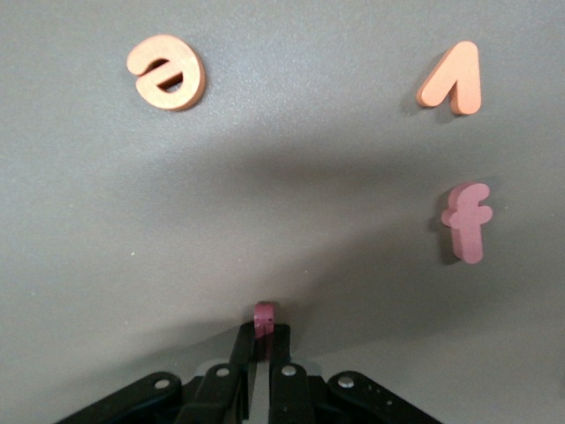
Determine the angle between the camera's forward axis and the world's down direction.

13°

